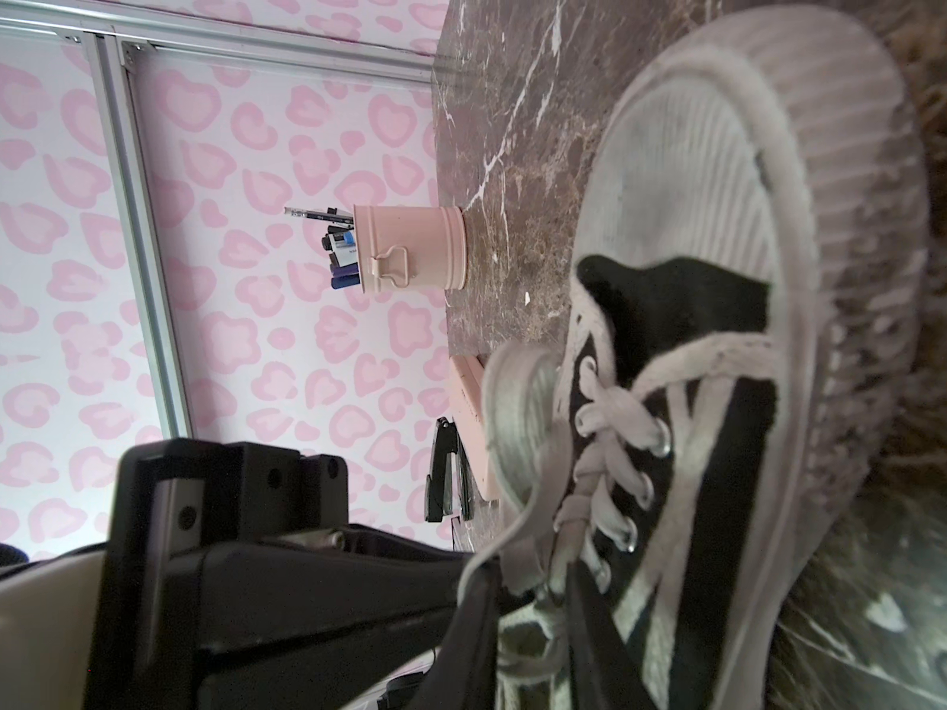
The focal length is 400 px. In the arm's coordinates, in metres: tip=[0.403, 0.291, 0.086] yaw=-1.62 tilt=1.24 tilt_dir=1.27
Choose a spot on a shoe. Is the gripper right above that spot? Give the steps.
Shoe: at (680, 457)
Going straight down, the gripper lands at: (615, 558)
Error right in the picture ≈ 0.013 m
Error up in the picture ≈ 0.032 m
Picture right, in the arm's axes = (cos(yaw), sin(yaw)) = (cos(-1.62), sin(-1.62)) = (-0.049, -0.999)
Picture up, in the arm's axes = (-sin(yaw), cos(yaw)) = (0.999, -0.049)
Move = error right × picture right + error up × picture up = 0.013 × (-0.049, -0.999) + 0.032 × (0.999, -0.049) = (0.031, -0.015) m
Target = tip + move = (0.403, 0.291) + (0.031, -0.015) = (0.434, 0.276) m
Distance to move = √(0.031² + (-0.015)²) = 0.034 m
Lined up (within 0.02 m)? 0.034 ≥ 0.02, so no
